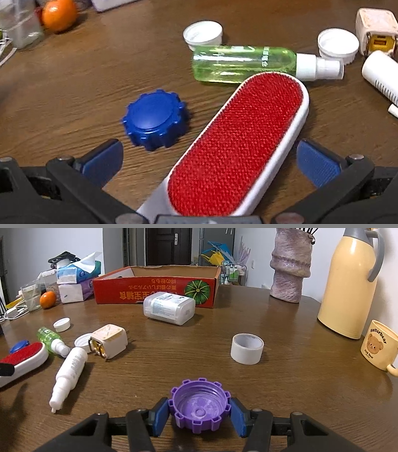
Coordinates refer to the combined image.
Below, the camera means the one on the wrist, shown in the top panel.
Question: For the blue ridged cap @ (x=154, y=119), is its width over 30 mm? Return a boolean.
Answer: True

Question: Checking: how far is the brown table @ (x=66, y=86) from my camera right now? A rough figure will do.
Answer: About 296 mm.

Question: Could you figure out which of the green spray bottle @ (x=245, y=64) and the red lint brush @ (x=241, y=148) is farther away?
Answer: My answer is the green spray bottle.

